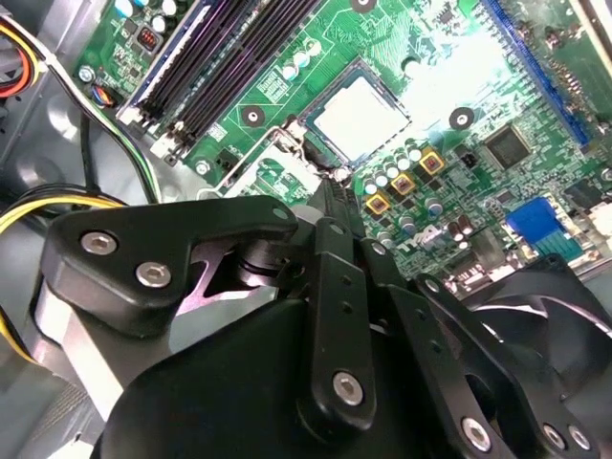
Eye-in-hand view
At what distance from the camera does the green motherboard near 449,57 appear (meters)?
About 0.174 m
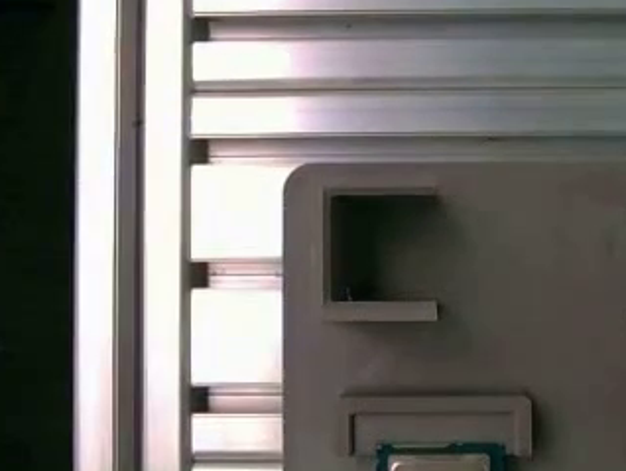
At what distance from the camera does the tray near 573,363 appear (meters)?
About 0.232 m
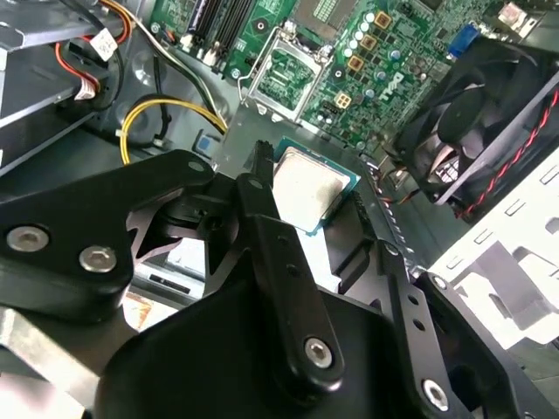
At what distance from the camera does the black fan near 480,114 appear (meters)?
About 0.199 m
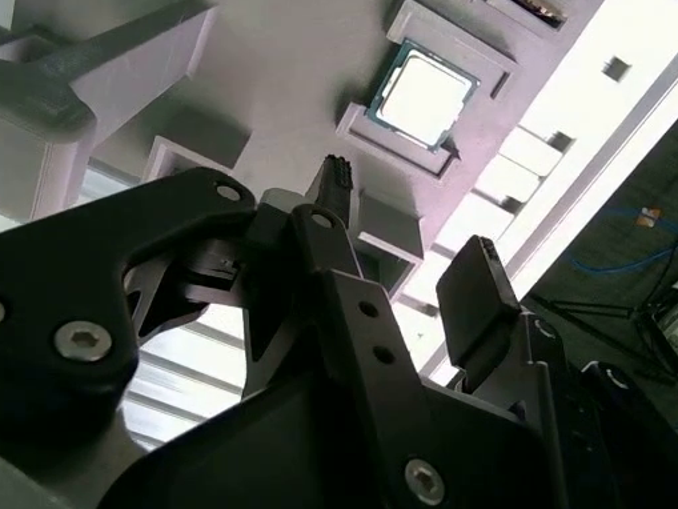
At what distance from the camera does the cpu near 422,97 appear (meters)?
About 0.226 m
